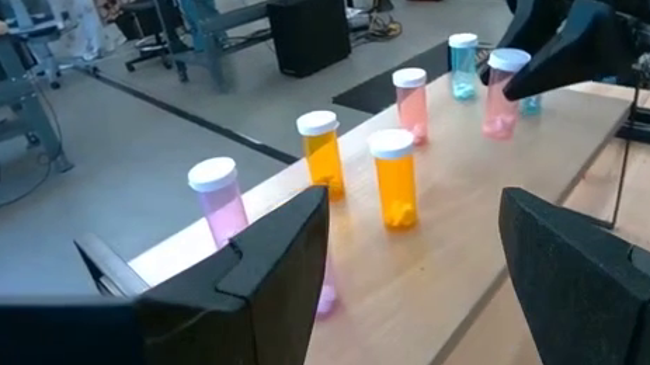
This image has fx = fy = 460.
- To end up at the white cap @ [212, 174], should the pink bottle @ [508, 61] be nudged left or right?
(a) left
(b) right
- (a) left
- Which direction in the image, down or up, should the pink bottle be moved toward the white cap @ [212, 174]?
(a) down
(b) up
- (a) down
